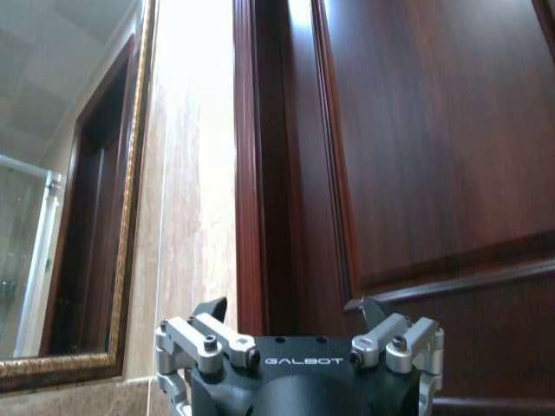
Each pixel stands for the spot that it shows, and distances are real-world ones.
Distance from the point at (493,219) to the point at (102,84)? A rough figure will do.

About 73 in.

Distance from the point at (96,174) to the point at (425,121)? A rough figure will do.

About 72 in.

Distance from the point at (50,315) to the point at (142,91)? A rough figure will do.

About 40 in.

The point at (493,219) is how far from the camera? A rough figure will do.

About 17 in.

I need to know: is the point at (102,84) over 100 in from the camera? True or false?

False.

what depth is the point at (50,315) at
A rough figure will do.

About 53 in.

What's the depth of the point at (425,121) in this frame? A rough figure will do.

About 21 in.

